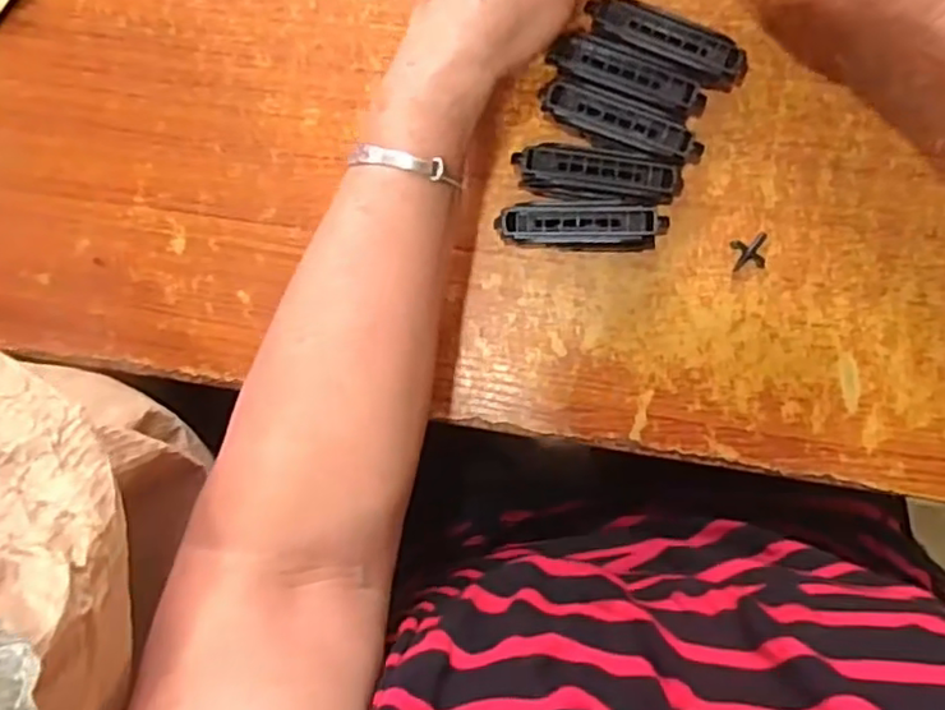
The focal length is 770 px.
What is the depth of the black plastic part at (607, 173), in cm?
38.5
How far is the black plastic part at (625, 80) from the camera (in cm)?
38.5
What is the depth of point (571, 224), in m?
0.37
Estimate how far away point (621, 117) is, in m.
0.37
